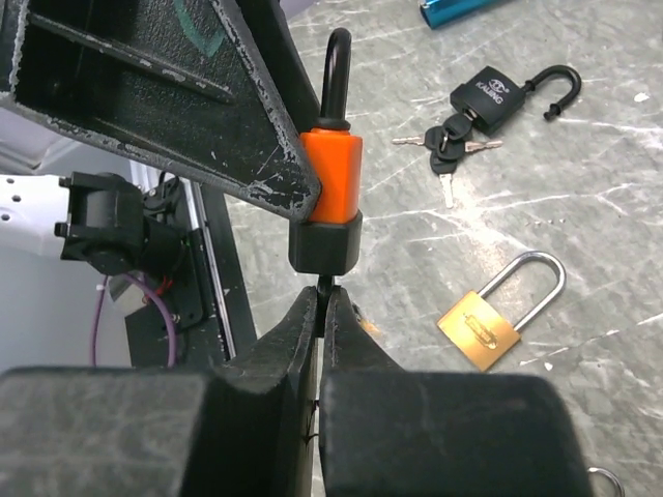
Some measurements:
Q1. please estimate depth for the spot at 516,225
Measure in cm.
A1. Approx. 37.4 cm

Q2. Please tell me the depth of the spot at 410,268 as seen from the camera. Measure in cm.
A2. Approx. 39.8 cm

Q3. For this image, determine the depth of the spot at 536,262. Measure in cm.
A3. Approx. 36.0 cm

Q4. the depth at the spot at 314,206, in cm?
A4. Approx. 11.6 cm

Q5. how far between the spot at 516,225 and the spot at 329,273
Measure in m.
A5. Approx. 0.300 m

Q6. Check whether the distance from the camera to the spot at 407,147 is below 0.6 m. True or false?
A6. True

